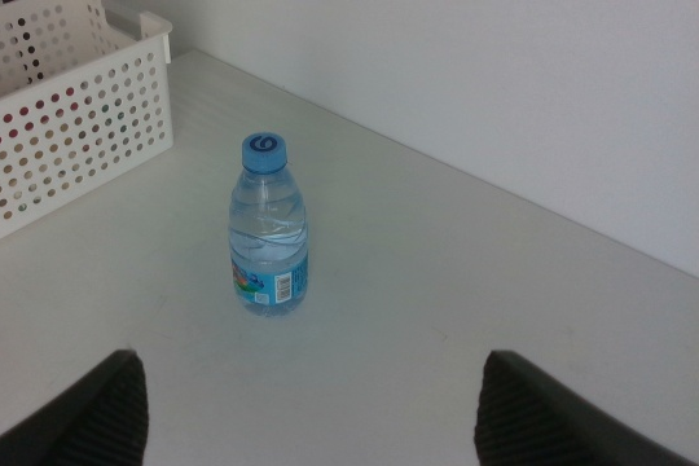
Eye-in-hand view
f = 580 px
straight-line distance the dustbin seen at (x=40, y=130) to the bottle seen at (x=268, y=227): 25.6 centimetres
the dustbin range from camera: 54.5 centimetres
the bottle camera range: 43.6 centimetres
